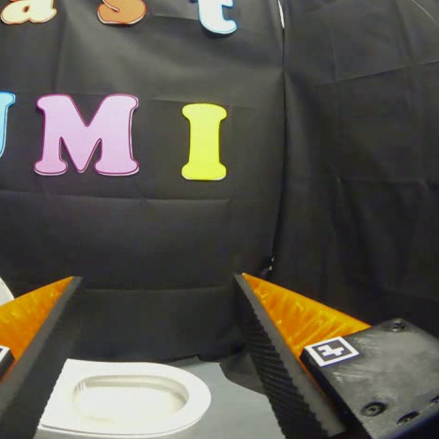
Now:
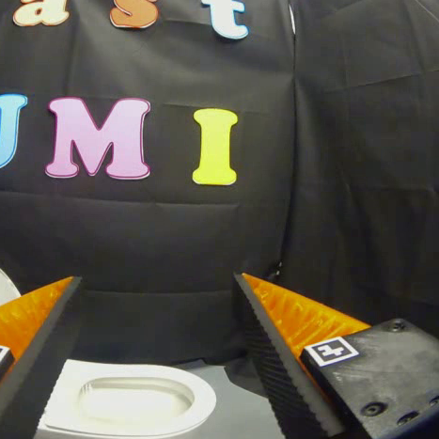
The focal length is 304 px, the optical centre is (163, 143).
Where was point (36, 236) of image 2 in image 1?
[26, 234]
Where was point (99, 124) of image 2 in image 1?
[87, 121]
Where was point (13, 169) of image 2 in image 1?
[2, 167]
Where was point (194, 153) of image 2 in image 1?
[183, 148]
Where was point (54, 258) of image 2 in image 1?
[46, 257]
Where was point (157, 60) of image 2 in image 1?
[145, 56]
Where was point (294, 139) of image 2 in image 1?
[284, 134]
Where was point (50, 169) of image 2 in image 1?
[39, 167]
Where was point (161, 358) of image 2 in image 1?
[155, 356]
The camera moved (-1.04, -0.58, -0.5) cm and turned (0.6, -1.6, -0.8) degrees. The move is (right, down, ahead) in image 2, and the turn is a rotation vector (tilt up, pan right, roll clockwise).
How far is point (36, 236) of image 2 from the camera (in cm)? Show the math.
In image 1: (26, 234)
Lens distortion: too large to triangulate
Depth by eye ≈ 101.3 cm
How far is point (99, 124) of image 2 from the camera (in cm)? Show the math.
In image 1: (87, 121)
Lens distortion: small
With the camera's turn undone = (87, 121) rotated by (-0.6, 1.6, 0.8) degrees = (96, 123)
Parallax in x = 96 − 99 = -3 px, too small to triangulate
Depth by eye ≈ 107.8 cm
